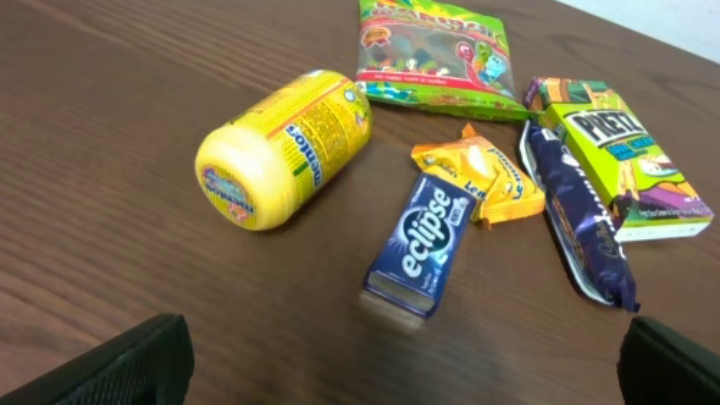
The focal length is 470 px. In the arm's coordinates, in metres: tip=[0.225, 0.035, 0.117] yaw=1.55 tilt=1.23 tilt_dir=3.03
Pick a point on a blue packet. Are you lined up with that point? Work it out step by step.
Blue packet: at (406, 276)
Where the gripper would land if it went straight down: below the image
Gap right in the image ≈ 0.031 m
Gap up in the image ≈ 0.083 m
Image right, in the arm's axes = (cos(yaw), sin(yaw)) = (cos(1.55), sin(1.55)) = (0.021, 1.000)
Image up, in the arm's axes = (-sin(yaw), cos(yaw)) = (-1.000, 0.021)
Move = gap right · image right + gap up · image up = 0.031 · (0.021, 1.000) + 0.083 · (-1.000, 0.021) = (-0.082, 0.033) m
Goal = tip + move = (0.225, 0.035) + (-0.082, 0.033) = (0.143, 0.068) m
Length of the move = √((-0.082)² + 0.033²) = 0.088 m
Lined up (within 0.02 m)? 0.088 ≥ 0.02, so no
